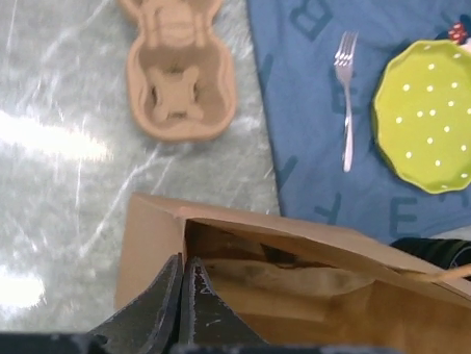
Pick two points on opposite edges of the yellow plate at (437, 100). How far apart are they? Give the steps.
Physical size ≈ 19.3 cm
Edge pixels: (430, 41), (442, 191)
Size in pixels = √((442 − 430)² + (191 − 41)²) = 150 px
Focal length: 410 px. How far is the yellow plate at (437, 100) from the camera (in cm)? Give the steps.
Depth = focal length × physical size ÷ size in pixels = 410 × 19.3 ÷ 150 = 52.8 cm
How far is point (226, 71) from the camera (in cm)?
40.2
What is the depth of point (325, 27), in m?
0.488
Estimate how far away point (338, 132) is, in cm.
49.5
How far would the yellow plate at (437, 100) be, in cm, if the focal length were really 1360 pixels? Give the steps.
Depth = focal length × physical size ÷ size in pixels = 1360 × 19.3 ÷ 150 = 175.0 cm
